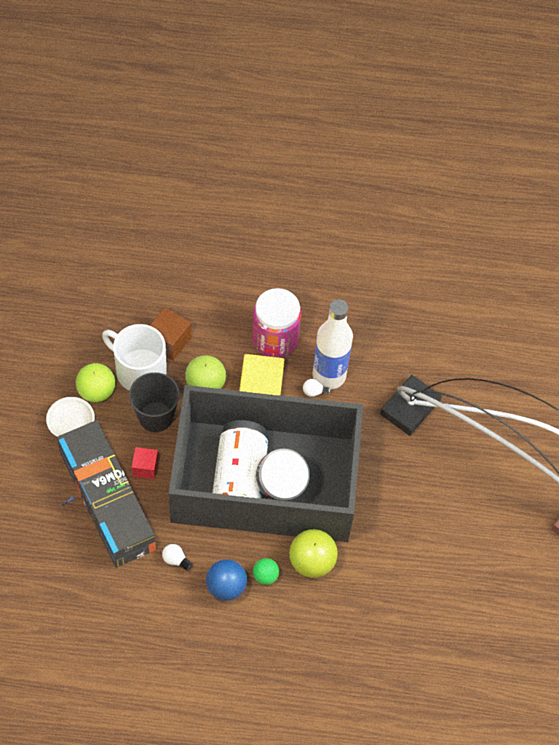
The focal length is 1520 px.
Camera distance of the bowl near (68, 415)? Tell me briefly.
Depth: 2.64 metres.
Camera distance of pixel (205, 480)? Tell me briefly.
Depth: 2.59 metres.
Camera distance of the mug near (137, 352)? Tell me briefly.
Depth: 2.70 metres.
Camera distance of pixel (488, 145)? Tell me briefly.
Depth: 2.96 metres.
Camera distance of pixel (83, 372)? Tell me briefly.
Depth: 2.62 metres.
